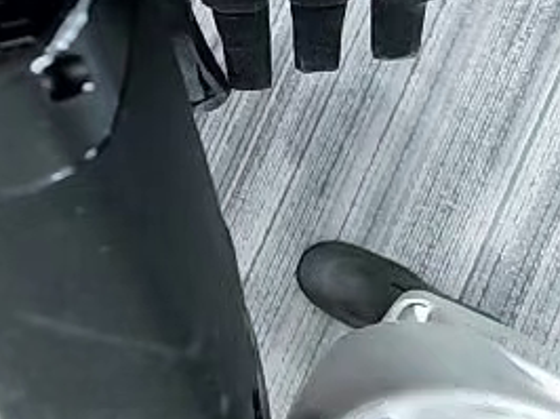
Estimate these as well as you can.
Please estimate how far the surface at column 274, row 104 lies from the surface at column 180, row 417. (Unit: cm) 54.2 cm
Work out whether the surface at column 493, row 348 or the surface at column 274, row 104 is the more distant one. the surface at column 274, row 104
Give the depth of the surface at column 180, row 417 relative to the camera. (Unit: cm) Its depth is about 8.8 cm.
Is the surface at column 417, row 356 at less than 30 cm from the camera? yes
